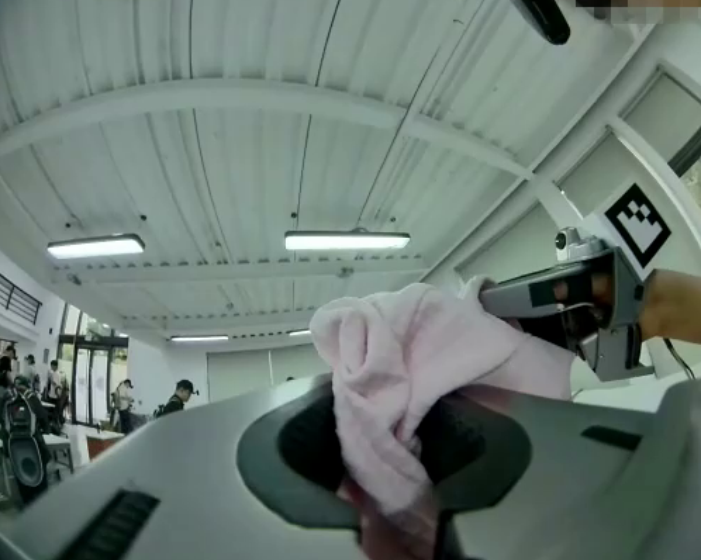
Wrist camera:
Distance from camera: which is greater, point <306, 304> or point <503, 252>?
Point <306, 304>, it's more distant.
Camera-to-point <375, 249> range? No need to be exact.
Around 9 ft.
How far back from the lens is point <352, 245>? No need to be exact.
Looks like 6 ft.
